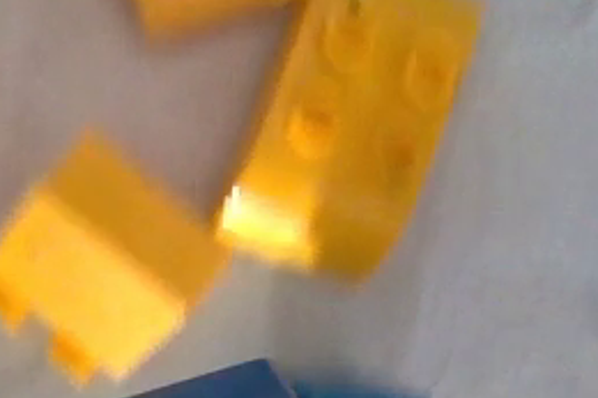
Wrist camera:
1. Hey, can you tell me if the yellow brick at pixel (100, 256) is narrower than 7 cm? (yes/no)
yes
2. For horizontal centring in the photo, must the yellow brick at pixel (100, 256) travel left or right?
right
